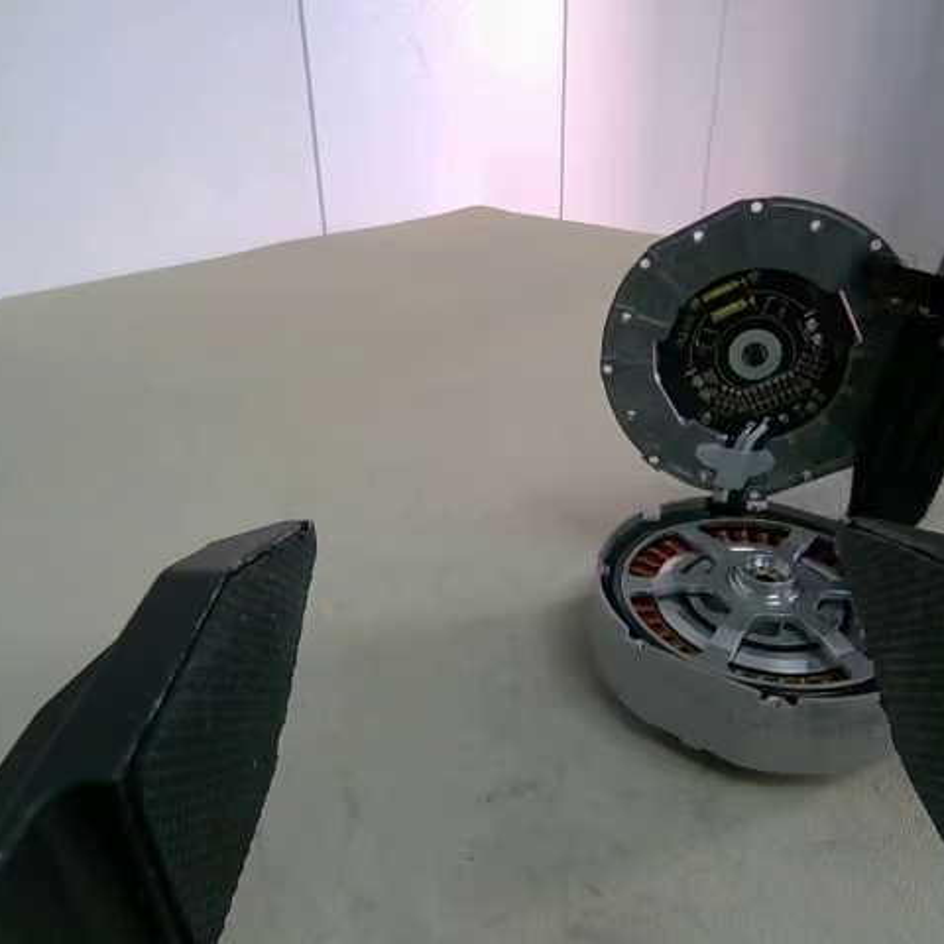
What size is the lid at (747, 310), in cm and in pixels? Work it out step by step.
True span ≈ 8.0 cm
Opposite edges: (712, 490), (770, 199)
Span in the image = sqrt((770 - 712)^2 + (490 - 199)^2) = 297 px
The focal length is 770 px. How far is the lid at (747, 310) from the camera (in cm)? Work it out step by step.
Distance from the camera = focal length * true span / span in the image = 770 * 8.0 / 297 = 20.7 cm
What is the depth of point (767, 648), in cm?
18.9
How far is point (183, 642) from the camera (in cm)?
6.6
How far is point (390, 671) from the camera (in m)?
0.22
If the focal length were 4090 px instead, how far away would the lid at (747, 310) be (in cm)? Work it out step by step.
Distance from the camera = focal length * true span / span in the image = 4090 * 8.0 / 297 = 110.2 cm
